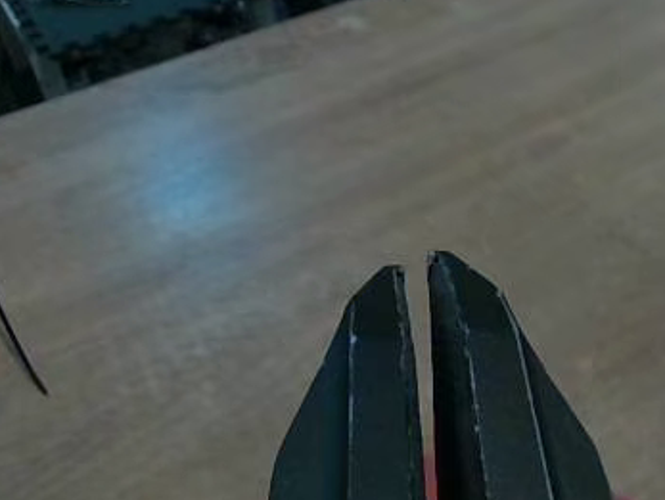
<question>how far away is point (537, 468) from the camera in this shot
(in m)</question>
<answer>~0.071 metres.</answer>
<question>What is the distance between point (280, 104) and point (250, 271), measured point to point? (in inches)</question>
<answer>~6.5 inches.</answer>
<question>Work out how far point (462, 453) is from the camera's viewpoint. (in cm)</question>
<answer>~7.4 centimetres.</answer>
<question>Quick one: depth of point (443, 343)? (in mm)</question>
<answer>~88 millimetres.</answer>
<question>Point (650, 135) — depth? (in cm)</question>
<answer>~44.0 centimetres.</answer>
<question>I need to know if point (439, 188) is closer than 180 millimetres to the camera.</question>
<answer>Nope.</answer>
